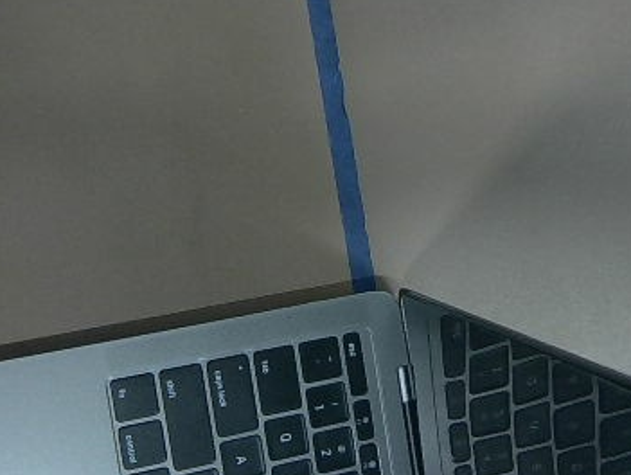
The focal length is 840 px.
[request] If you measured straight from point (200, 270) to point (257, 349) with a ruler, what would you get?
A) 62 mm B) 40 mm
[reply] B
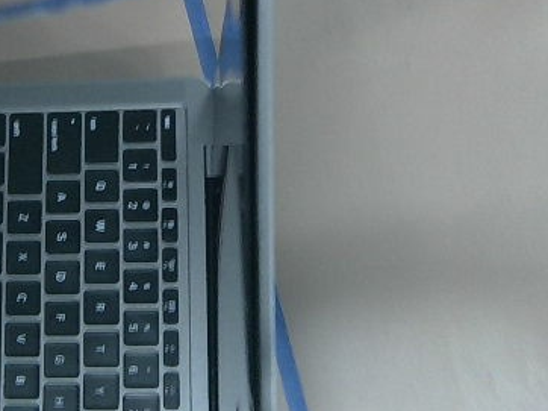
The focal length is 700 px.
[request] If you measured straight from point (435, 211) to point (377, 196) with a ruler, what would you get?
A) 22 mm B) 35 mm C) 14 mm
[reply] B
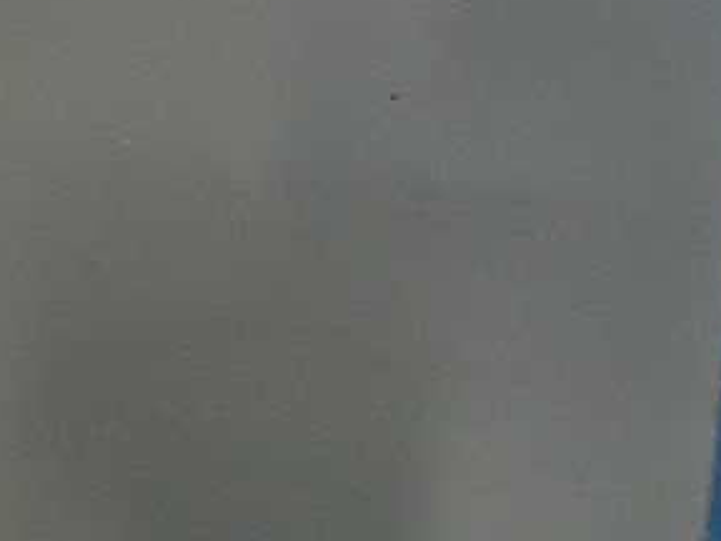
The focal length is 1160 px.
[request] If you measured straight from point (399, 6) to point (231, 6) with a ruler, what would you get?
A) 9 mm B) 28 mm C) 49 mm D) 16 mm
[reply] C
